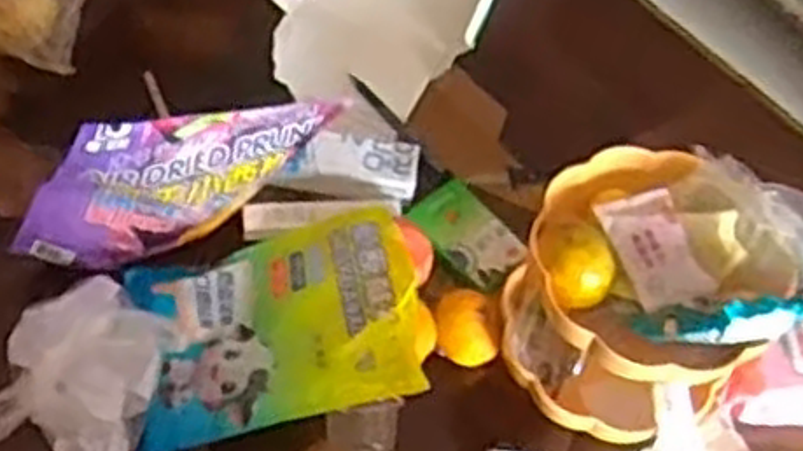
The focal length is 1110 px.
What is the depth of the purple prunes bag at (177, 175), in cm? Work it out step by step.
Opposite edges: (11, 249), (340, 108)
Actual span: about 32.8 cm
Span in the image = sqrt((340 - 11)^2 + (249 - 108)^2) = 358 px
Distance from the camera = focal length * actual span / span in the image = 1110 * 32.8 / 358 = 101.7 cm
